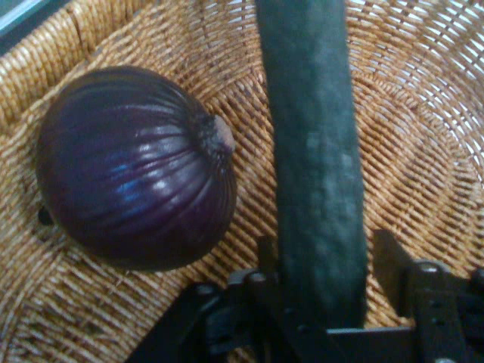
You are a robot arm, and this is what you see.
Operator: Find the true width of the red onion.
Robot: 80 mm
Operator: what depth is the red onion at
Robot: 156 mm
